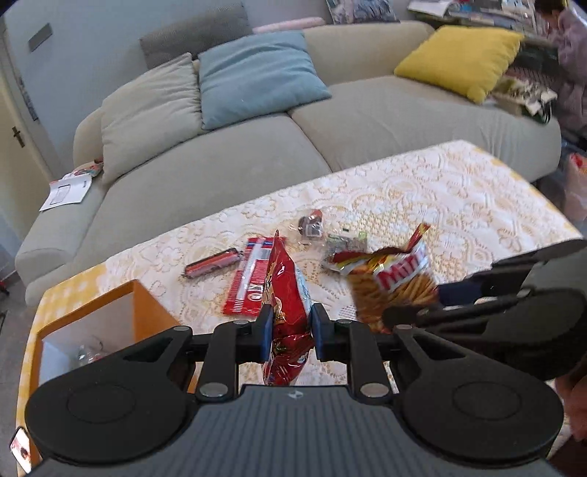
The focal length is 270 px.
[request] Compare point (172,153) with point (334,431): which one is closer to the camera?
A) point (334,431)
B) point (172,153)
[reply] A
[request] Can you tell how far point (478,60) is from the camera?
A) 416.6 centimeters
B) 114.5 centimeters
C) 218.4 centimeters
D) 60.0 centimeters
[reply] D
[request] From the camera's point of view, is point (524,205) or point (281,131) farther away?
A) point (524,205)
B) point (281,131)
[reply] B
[request] What's the additional depth of point (372,166) compared with point (406,203)?
A) 4.9 centimeters
B) 9.2 centimeters
[reply] B
[request] Please estimate how far point (478,60) lies from point (524,205).
A) 34.5 centimeters
B) 63.6 centimeters
[reply] B
